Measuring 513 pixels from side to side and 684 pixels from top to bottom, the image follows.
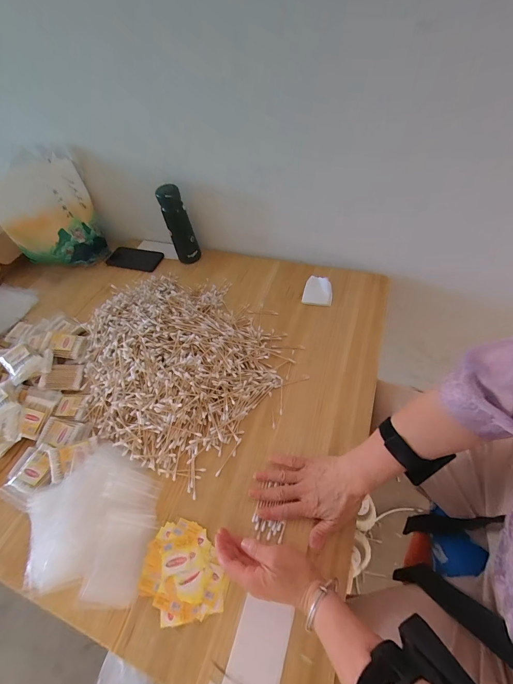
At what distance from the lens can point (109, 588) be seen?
38.0 centimetres

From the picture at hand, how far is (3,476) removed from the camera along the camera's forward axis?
0.496 m

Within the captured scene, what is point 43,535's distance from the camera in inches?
15.91

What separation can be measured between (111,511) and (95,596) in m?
0.095

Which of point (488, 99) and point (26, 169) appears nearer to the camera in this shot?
point (488, 99)

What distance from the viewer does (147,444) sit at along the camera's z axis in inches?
19.18

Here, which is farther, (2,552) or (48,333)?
(48,333)

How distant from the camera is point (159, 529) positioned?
423 mm

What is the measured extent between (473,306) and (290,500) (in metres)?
0.559

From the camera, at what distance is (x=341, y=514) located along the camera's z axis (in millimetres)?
389

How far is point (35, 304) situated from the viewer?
72.6cm

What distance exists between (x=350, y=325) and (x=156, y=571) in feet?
1.603

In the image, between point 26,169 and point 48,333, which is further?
point 26,169

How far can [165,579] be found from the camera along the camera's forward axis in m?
0.388

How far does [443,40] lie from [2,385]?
28.65 inches

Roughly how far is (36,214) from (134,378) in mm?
503

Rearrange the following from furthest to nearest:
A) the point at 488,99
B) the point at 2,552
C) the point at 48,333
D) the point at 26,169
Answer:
1. the point at 26,169
2. the point at 48,333
3. the point at 2,552
4. the point at 488,99

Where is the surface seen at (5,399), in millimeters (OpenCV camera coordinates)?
(-438, 100, 504)

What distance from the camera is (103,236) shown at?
78.4 centimetres

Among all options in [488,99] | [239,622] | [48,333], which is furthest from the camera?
[48,333]

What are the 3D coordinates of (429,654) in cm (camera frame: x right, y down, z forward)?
(16.2, 29.2, 27.0)

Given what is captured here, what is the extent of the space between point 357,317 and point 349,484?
290 mm

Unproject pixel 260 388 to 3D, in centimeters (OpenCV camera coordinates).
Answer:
(0.7, 8.5, 52.9)
